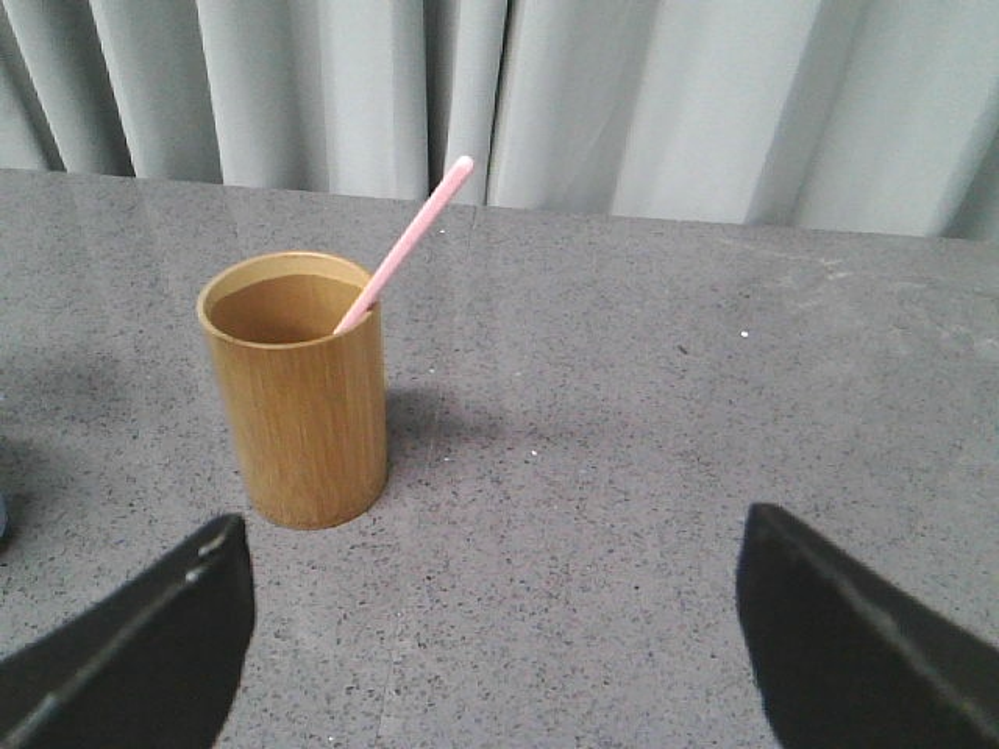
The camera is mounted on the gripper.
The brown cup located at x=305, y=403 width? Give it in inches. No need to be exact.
3
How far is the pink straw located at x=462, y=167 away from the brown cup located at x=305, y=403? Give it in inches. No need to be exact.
5
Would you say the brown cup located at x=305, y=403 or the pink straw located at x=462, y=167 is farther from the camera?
brown cup
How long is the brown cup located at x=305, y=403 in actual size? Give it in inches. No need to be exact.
6
